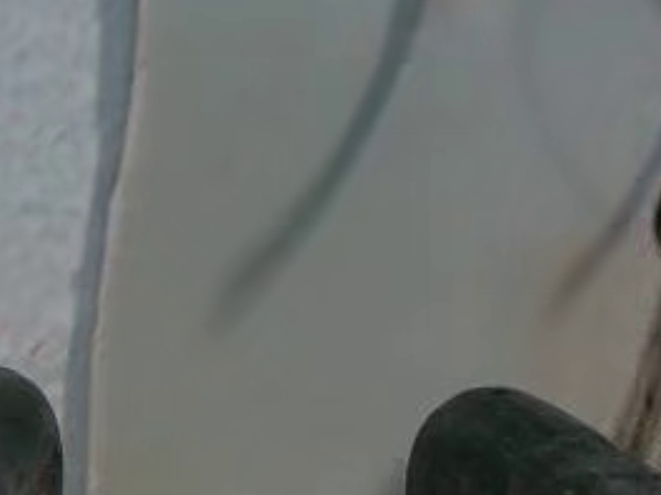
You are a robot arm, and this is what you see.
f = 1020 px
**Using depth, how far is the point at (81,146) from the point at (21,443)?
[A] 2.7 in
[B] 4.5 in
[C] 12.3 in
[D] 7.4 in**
A

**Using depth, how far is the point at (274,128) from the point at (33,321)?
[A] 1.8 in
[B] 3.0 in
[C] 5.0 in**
A

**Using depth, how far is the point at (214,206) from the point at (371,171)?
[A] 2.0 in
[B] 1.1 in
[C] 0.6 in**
B

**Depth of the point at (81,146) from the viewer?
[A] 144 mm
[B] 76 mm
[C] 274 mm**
A

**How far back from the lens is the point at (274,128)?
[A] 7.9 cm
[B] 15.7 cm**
B

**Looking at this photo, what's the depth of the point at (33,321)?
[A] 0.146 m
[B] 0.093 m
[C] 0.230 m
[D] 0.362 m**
A

